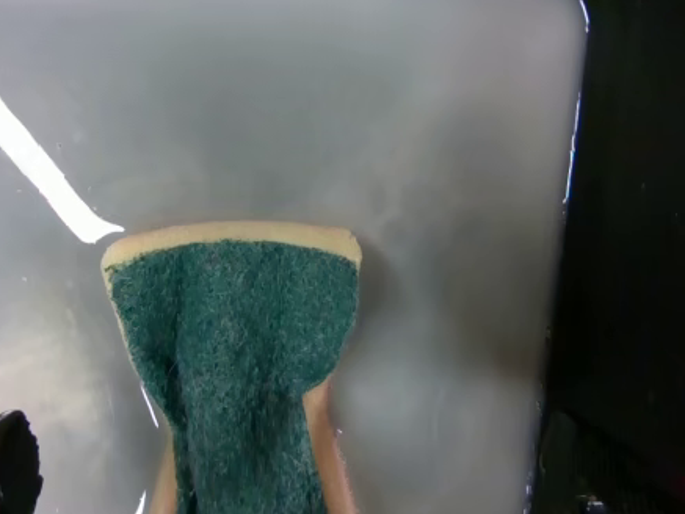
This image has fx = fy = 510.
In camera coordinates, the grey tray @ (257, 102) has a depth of 0.122 m.
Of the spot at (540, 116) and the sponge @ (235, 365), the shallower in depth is the sponge @ (235, 365).
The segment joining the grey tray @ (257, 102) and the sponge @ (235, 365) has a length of 0.063 m.
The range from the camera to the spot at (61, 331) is 0.119 m.
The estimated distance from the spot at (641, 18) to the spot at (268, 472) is 0.126 m.
